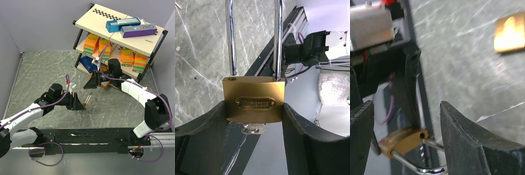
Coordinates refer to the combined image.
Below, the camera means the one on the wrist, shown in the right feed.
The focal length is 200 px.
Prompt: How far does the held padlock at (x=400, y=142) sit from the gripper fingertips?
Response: 3.8 in

